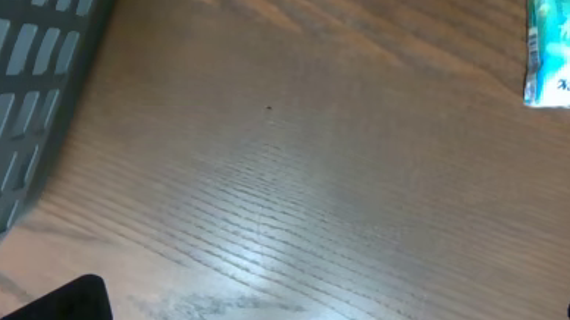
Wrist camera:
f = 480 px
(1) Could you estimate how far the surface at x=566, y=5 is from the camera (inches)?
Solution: 10
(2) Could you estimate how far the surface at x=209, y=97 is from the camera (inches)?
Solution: 13
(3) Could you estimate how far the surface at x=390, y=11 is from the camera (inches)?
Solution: 12
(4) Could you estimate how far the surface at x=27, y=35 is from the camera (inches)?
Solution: 9
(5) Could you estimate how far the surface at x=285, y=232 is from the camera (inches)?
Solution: 13
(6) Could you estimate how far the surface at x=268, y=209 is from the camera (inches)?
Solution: 13
